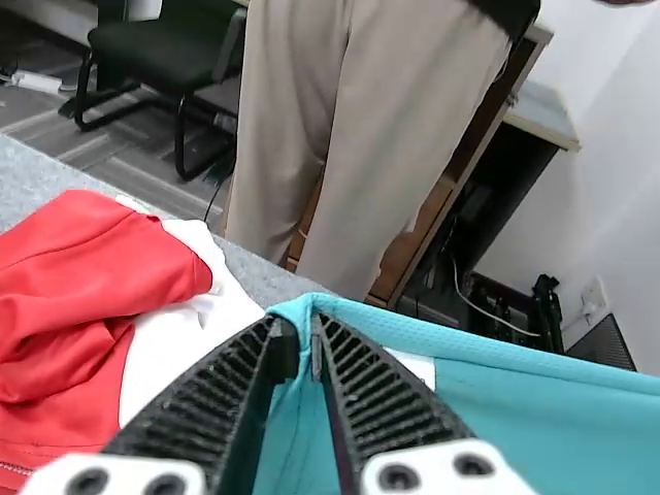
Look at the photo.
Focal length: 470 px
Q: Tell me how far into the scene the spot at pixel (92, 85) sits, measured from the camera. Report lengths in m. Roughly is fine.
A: It's roughly 2.0 metres from the lens.
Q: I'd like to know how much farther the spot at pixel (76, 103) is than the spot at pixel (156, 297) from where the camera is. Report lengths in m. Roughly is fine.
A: Depth difference is 1.5 metres.
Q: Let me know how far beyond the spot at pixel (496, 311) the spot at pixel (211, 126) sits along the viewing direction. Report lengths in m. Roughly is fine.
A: Estimated 0.6 metres.
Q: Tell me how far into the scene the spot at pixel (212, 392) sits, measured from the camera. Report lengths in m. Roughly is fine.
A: 0.1 metres from the camera.
